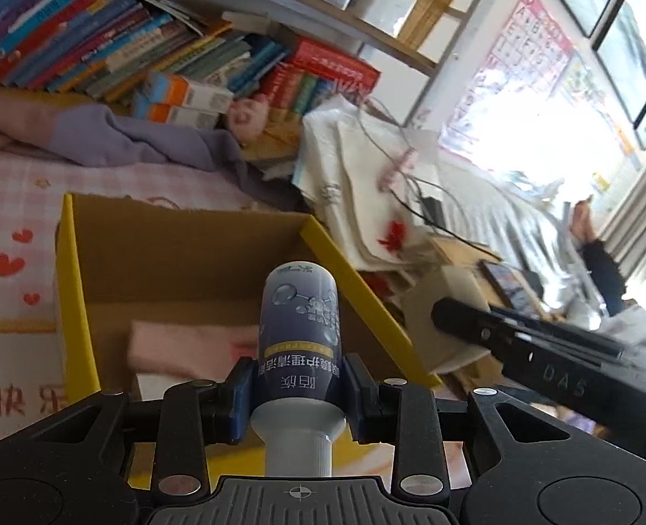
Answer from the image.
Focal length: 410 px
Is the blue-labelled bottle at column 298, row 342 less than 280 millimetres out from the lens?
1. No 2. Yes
2
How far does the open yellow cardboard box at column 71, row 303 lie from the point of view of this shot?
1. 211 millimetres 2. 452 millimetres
1
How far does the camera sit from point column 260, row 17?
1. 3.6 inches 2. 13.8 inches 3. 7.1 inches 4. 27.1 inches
4
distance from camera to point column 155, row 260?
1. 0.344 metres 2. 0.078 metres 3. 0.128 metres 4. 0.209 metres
1
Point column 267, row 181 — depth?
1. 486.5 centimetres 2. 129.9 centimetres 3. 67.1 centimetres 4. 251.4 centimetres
3
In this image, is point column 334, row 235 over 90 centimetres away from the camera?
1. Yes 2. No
2
